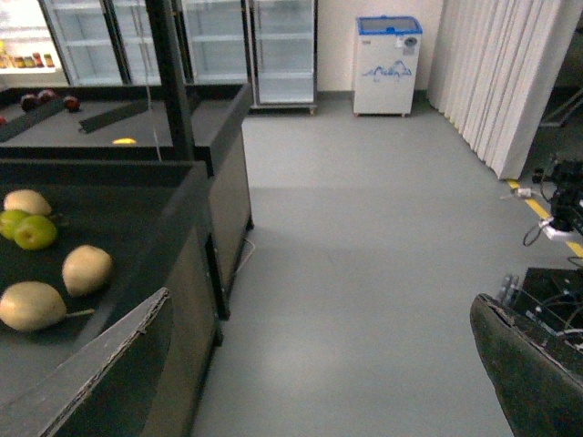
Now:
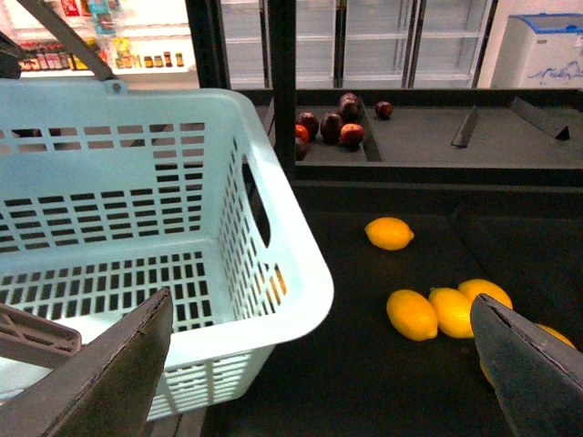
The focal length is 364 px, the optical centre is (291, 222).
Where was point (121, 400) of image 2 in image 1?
on the gripper
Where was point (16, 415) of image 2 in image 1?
on the gripper
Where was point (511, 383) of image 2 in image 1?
on the gripper
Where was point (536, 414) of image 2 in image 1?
on the gripper
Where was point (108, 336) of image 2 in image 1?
on the gripper
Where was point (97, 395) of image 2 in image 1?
on the gripper
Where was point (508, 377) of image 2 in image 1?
on the gripper
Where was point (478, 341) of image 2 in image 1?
on the gripper
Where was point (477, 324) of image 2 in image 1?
on the gripper
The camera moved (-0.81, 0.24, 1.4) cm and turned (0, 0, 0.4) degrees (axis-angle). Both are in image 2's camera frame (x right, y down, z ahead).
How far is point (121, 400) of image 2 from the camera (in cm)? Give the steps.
In image 1: it moves with the camera, so can't triangulate
Estimated depth ≈ 7.5 cm
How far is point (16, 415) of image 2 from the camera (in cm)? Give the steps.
In image 1: it moves with the camera, so can't triangulate
Estimated depth ≈ 5.9 cm
